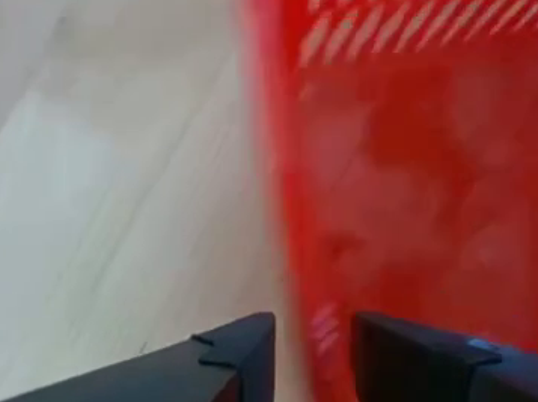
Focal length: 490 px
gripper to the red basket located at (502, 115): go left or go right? right
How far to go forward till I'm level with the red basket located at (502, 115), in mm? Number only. 63
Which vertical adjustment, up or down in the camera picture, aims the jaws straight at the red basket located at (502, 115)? up
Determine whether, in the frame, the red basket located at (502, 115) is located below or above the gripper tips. above
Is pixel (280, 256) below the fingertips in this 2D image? no
